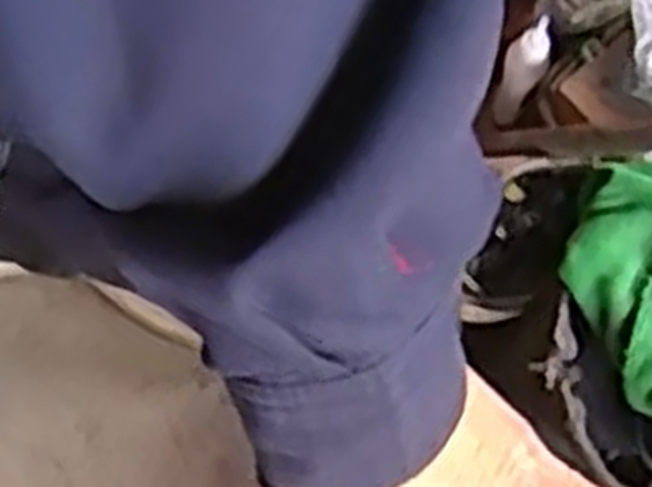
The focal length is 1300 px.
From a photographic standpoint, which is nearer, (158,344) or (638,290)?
(638,290)

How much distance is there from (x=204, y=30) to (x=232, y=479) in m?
0.39

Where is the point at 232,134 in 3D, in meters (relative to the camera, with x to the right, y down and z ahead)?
(-0.024, -0.028, 0.330)

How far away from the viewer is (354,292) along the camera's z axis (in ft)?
1.16

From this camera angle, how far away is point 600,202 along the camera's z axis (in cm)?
60.9

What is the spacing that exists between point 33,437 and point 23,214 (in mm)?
147

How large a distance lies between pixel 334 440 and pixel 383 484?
0.02 m

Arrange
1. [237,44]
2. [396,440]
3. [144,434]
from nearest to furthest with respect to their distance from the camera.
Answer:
[237,44], [396,440], [144,434]

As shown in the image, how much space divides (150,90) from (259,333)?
0.07 meters

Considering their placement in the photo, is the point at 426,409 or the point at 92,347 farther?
the point at 92,347

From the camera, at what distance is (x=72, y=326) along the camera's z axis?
0.67 metres

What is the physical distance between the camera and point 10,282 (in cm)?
67.8

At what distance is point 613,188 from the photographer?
0.61m

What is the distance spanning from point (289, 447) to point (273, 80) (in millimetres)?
137

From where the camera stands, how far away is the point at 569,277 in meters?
0.60

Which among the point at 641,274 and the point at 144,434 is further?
the point at 144,434

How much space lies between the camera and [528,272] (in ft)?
2.09

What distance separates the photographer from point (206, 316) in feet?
1.18

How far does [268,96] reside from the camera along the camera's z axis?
1.059 feet

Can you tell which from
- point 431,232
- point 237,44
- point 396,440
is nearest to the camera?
point 237,44

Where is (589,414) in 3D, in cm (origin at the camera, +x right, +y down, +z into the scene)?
(12.3, 8.0, 60.7)

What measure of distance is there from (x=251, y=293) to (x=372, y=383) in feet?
0.23

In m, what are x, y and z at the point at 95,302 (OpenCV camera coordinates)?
(-0.119, 0.030, 0.677)
